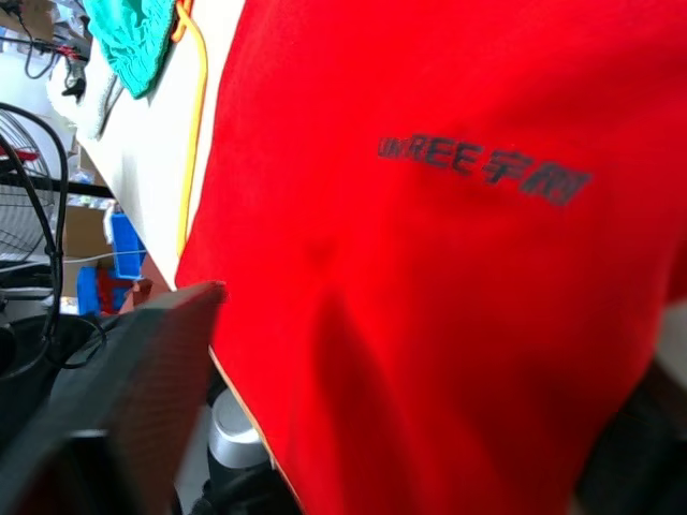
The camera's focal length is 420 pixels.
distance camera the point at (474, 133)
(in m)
approximately 0.099 m

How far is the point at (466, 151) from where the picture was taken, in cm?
approximately 9.6 cm

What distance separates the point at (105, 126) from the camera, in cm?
approximately 52.4 cm

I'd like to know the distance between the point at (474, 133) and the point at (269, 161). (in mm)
approximately 101 mm

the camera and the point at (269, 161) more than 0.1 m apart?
yes

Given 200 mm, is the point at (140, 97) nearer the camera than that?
no

